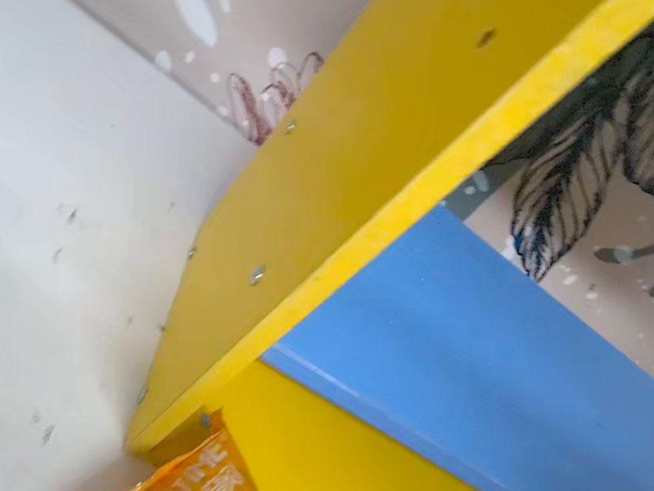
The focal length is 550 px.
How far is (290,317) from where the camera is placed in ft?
0.740

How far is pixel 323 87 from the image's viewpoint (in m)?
0.340

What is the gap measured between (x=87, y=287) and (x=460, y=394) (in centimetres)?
24.5

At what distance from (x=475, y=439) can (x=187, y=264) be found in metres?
0.242

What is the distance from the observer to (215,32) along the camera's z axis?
568mm

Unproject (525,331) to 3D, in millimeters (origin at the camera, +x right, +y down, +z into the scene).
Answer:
(138, 60, 414)

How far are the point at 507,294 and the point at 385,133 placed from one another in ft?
0.800

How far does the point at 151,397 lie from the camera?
0.313 meters

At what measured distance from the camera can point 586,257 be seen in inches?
27.66

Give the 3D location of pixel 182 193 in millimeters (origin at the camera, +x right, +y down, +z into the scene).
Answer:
(-127, -41, 470)

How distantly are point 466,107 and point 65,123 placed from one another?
0.354m

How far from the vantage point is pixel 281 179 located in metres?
0.320

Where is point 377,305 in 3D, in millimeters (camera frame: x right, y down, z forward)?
(25, 32, 309)

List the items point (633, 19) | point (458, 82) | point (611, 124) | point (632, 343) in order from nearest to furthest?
point (633, 19)
point (458, 82)
point (611, 124)
point (632, 343)

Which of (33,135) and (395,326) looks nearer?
(395,326)

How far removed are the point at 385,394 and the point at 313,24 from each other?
1.297 feet

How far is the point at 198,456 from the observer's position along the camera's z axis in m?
0.293

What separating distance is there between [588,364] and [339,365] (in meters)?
0.277

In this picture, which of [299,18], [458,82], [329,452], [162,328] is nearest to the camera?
[458,82]

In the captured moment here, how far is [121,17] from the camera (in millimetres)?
561

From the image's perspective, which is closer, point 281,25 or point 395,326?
point 395,326

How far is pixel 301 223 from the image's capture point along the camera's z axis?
0.826ft
